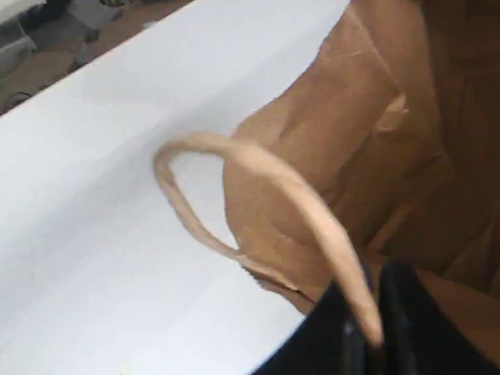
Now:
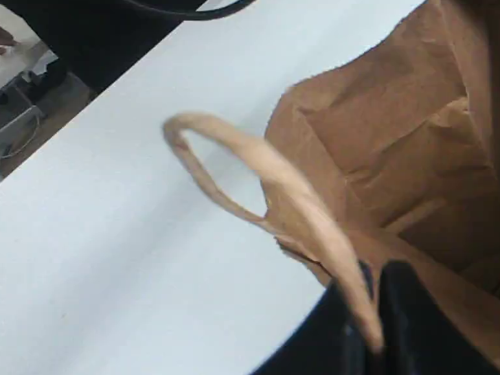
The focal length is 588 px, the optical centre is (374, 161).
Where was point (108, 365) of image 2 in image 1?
[69, 331]
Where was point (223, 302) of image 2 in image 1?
[190, 292]
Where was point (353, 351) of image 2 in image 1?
on the gripper
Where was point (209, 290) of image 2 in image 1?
[178, 277]
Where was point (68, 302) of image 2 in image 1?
[39, 260]
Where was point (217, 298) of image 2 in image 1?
[185, 287]
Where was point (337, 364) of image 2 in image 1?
on the gripper
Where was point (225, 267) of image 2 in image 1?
[197, 258]
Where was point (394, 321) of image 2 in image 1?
on the gripper
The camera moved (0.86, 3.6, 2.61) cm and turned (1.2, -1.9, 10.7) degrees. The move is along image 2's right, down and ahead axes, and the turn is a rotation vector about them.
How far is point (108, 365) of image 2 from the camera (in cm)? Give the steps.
Match in image 1: (69, 331)
Lens distortion: small
Without the rotation = (69, 331) rotated by (-1.2, 1.9, -10.7) degrees = (129, 393)
Shift in y = 393 − 365 = 28 px
Pixels from centre = 393 − 161 = 232 px
Depth = (focal length × move down − pixels from centre × move ahead) / shift = (588 × 3.6 − 232 × 2.61) / 28 = (2116.8 − 605.52) / 28 = 1511.28 / 28 = 54.0 cm
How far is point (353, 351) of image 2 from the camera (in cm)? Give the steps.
Match in image 1: it moves with the camera, so can't triangulate
Estimated depth ≈ 8.1 cm
